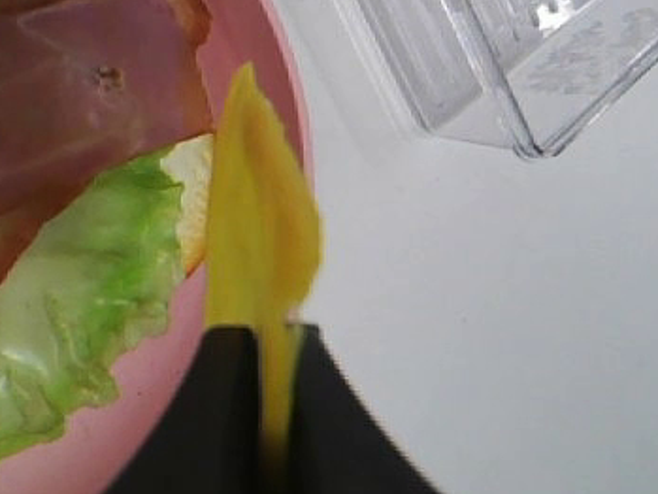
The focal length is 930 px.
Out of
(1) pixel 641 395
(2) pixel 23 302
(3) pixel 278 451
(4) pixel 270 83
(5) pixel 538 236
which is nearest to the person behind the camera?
(3) pixel 278 451

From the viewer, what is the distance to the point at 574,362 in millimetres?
379

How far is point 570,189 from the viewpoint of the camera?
369 millimetres

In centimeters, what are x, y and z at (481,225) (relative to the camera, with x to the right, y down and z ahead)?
(5.5, -0.8, 34.3)

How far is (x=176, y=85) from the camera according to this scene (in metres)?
0.229

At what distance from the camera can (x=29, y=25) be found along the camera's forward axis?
0.207 m

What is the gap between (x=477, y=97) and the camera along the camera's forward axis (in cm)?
33.1

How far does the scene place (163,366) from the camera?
25.9cm

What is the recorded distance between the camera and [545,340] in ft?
1.208

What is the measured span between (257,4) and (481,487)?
20.2cm

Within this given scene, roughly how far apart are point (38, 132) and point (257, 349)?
0.121 metres

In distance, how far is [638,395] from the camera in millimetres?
403

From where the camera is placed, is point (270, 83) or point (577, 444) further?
point (577, 444)

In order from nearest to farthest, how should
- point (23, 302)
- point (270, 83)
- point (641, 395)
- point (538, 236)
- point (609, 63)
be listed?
point (23, 302), point (270, 83), point (609, 63), point (538, 236), point (641, 395)

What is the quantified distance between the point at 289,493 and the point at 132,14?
6.33 inches

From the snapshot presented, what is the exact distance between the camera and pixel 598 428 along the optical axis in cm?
39.0

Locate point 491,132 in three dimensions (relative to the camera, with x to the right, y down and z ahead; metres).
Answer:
(0.051, -0.036, 0.297)

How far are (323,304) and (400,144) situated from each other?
0.061 m

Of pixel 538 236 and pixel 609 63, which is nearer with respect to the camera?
pixel 609 63

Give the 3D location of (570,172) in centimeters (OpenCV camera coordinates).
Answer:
(9.3, -2.9, 36.8)

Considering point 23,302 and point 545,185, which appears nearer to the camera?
point 23,302

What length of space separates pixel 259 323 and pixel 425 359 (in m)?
0.223

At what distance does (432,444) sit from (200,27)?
6.86 inches
